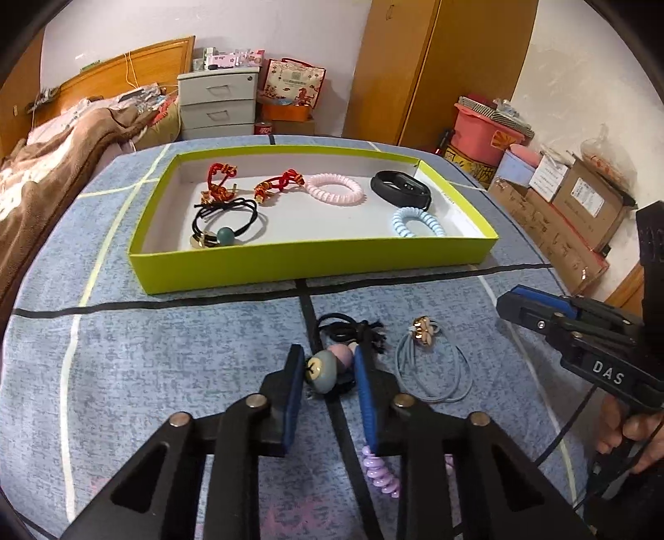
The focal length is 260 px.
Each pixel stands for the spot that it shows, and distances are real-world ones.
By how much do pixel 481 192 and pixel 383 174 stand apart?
7.79 inches

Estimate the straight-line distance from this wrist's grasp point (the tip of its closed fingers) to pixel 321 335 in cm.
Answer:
1.0

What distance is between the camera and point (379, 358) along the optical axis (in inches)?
5.20

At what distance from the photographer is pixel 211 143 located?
0.931ft

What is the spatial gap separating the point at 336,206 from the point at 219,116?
118.4cm

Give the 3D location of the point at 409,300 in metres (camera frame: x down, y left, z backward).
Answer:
(0.010, -0.054, -0.162)

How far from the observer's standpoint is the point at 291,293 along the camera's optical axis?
0.495 feet

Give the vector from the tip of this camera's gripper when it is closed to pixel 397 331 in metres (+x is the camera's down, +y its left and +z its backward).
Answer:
(-0.008, -0.041, -0.015)

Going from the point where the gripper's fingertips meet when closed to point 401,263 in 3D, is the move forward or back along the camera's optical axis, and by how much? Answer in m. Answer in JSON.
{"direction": "forward", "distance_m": 0.041}

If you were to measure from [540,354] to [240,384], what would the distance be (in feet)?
0.73

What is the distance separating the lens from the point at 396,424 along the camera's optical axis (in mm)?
69

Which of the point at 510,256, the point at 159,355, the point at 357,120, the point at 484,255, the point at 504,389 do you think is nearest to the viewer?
the point at 159,355

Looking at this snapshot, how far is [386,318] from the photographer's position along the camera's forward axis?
0.491 ft

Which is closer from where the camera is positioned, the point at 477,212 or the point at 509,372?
the point at 509,372

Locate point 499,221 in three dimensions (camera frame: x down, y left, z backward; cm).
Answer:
(-8.8, -23.2, -28.1)

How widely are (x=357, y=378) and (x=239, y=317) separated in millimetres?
72

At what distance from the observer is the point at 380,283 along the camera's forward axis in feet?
0.55

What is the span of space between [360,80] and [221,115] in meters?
0.86

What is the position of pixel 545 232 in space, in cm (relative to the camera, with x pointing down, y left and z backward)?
(-14.2, -57.5, -48.4)

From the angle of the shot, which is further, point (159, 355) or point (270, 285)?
point (270, 285)

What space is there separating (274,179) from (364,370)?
19.4 centimetres

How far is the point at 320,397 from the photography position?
11.5 cm

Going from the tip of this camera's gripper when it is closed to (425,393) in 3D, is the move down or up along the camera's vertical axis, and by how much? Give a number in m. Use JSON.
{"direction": "down", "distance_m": 0.024}

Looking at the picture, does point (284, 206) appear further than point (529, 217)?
No

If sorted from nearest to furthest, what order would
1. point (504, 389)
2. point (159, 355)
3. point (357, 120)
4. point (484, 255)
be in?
1. point (159, 355)
2. point (504, 389)
3. point (484, 255)
4. point (357, 120)

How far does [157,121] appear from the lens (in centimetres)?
73.7

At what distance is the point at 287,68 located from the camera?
1057mm
